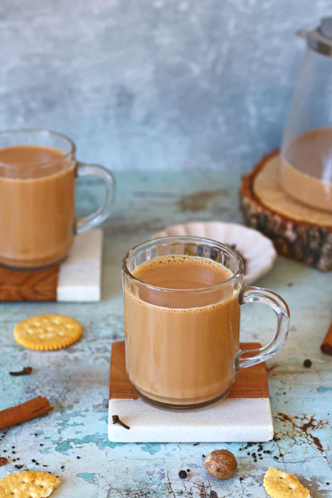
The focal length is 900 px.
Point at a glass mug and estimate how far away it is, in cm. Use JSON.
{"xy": [189, 326], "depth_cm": 52.6}
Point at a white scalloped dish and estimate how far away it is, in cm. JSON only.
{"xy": [235, 238], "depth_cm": 75.6}
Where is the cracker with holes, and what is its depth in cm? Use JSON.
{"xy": [48, 332], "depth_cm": 63.9}
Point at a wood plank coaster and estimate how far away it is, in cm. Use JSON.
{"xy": [197, 423], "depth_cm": 54.5}
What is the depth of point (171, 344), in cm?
53.2
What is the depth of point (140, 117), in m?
0.89
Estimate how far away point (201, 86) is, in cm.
87.6
